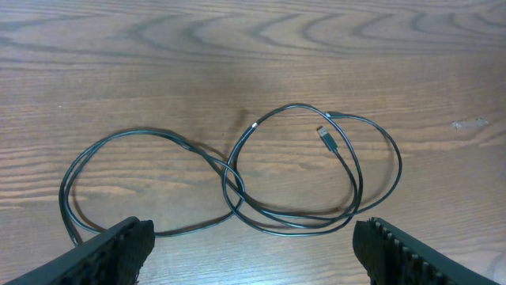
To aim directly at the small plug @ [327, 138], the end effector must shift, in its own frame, down.
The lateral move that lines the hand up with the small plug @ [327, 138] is 0.117m to the right.
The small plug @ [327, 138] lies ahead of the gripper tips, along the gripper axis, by 0.305m.
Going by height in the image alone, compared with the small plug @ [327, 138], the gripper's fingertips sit lower.
